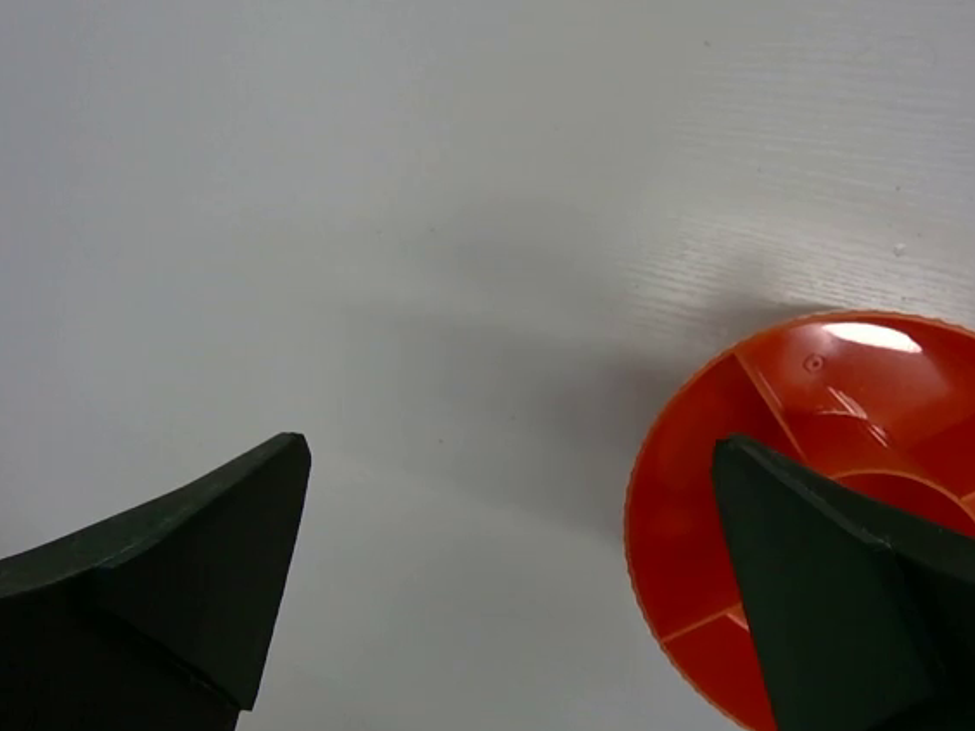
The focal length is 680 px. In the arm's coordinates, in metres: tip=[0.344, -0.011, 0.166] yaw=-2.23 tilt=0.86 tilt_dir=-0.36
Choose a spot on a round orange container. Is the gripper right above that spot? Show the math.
Round orange container: at (929, 419)
Where the gripper would land: (634, 378)
Error right in the picture ≈ 0.118 m
Error up in the picture ≈ -0.011 m
Picture right, in the arm's axes = (cos(yaw), sin(yaw)) = (cos(-2.23), sin(-2.23)) = (-0.612, -0.790)
Picture up, in the arm's axes = (-sin(yaw), cos(yaw)) = (0.790, -0.612)
Move = error right × picture right + error up × picture up = 0.118 × (-0.612, -0.790) + (-0.011) × (0.790, -0.612) = (-0.081, -0.086) m
New position = tip + move = (0.344, -0.011) + (-0.081, -0.086) = (0.263, -0.097) m
Distance to move = √((-0.081)² + (-0.086)²) = 0.118 m
Lined up (within 0.02 m)? 0.118 ≥ 0.02, so no
